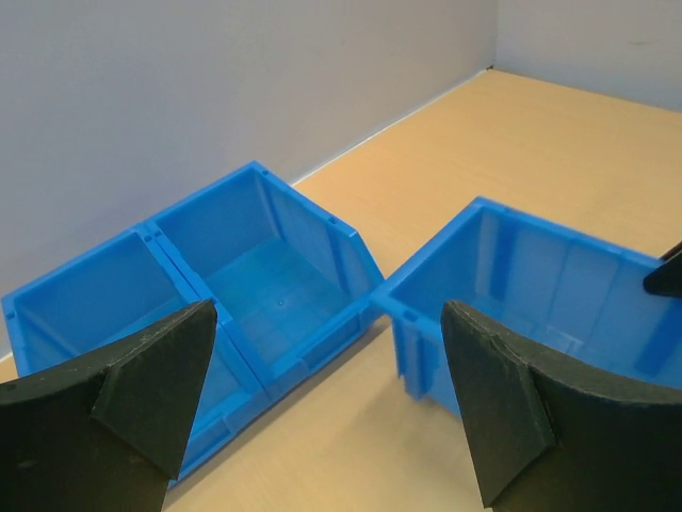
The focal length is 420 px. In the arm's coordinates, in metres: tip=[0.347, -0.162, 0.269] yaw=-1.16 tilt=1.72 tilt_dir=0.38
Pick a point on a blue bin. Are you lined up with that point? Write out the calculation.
Blue bin: at (290, 276)
Spot straight below the gripper: below the picture
Error right in the picture ≈ -0.104 m
Error up in the picture ≈ 0.273 m
Picture right, in the arm's axes = (cos(yaw), sin(yaw)) = (cos(-1.16), sin(-1.16)) = (0.399, -0.917)
Picture up, in the arm's axes = (-sin(yaw), cos(yaw)) = (0.917, 0.399)
Move = error right * picture right + error up * picture up = -0.104 * (0.399, -0.917) + 0.273 * (0.917, 0.399) = (0.209, 0.204) m
Goal = tip + move = (0.347, -0.162) + (0.209, 0.204) = (0.556, 0.042) m
Distance to move = sqrt(0.209^2 + 0.204^2) = 0.292 m
Lined up (within 0.02 m)? 0.292 >= 0.02, so no
